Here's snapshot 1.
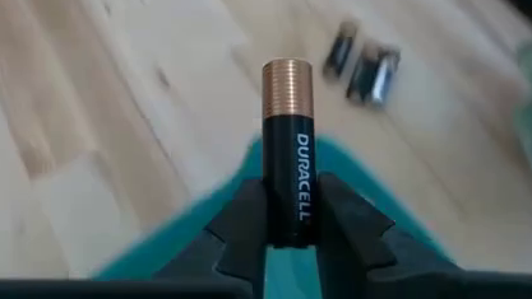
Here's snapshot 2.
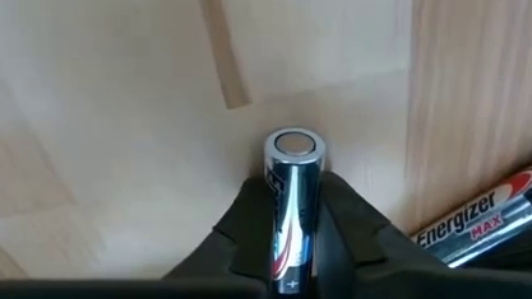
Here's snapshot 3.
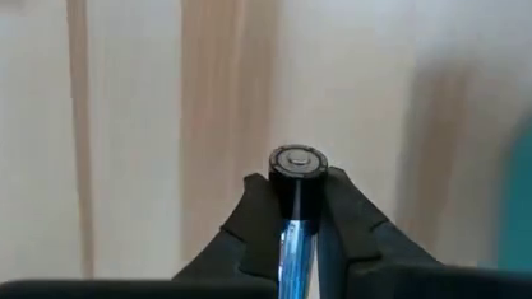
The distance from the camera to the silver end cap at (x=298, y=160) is 99 millimeters.
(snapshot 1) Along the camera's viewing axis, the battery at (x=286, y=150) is 100 millimeters out.
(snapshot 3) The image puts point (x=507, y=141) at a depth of 168 millimeters.
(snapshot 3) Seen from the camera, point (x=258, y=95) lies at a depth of 159 millimeters.
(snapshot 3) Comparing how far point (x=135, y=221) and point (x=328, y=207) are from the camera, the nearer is point (x=328, y=207).
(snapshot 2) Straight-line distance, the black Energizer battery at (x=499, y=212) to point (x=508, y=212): 2 millimeters.
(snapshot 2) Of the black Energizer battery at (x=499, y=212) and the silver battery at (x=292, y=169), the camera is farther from the black Energizer battery.
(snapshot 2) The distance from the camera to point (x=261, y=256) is 67 millimeters.
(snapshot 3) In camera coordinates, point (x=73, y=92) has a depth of 156 millimeters.
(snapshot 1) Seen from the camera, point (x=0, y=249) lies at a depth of 220 millimeters.
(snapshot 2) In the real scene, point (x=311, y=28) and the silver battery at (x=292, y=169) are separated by 31 millimeters, point to point.
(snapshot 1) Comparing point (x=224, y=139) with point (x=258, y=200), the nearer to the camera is point (x=258, y=200).
